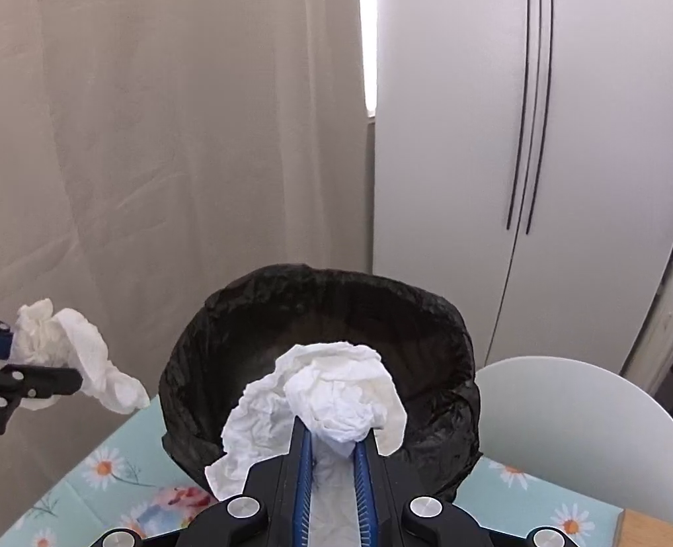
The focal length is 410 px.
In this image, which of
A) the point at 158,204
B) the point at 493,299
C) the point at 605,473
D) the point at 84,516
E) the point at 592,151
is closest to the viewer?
the point at 84,516

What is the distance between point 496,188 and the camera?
1.154 metres

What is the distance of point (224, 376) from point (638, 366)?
1280 mm

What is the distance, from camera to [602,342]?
1.140 metres

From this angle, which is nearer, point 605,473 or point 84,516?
point 84,516

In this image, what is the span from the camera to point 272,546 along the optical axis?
0.063m

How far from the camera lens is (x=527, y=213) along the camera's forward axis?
3.709 feet

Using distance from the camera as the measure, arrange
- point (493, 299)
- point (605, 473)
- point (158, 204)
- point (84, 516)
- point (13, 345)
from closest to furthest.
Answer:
point (13, 345) → point (84, 516) → point (605, 473) → point (158, 204) → point (493, 299)

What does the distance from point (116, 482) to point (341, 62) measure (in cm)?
110.5

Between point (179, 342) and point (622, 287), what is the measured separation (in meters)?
1.247

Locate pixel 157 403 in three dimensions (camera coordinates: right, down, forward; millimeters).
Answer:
(-240, 168, 485)

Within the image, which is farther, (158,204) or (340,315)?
(158,204)

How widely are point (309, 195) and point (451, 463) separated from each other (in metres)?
0.929

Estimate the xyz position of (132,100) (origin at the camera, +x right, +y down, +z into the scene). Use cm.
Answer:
(-32.8, -29.5, 56.8)

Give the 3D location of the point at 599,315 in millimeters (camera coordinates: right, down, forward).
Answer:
(853, 106, 1115)

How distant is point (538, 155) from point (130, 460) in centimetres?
118.5

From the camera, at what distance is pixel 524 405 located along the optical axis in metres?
0.451

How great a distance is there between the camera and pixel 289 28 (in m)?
0.816

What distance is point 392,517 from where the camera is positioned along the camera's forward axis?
0.072m

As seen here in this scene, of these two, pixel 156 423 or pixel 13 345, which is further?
pixel 156 423

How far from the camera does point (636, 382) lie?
3.288 ft

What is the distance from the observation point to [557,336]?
1238mm

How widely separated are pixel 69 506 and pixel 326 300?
388mm
